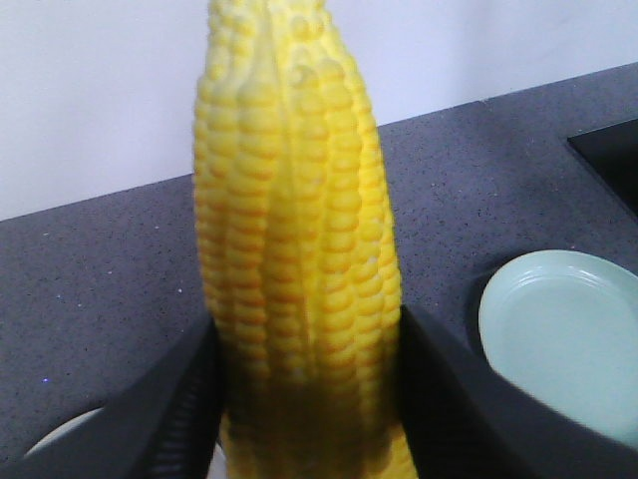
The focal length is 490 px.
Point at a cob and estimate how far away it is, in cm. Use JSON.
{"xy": [295, 239], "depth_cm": 9.1}
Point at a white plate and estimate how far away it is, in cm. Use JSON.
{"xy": [559, 309], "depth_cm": 45.8}
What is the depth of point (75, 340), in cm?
43.9
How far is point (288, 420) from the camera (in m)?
0.071
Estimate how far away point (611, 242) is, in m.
0.513
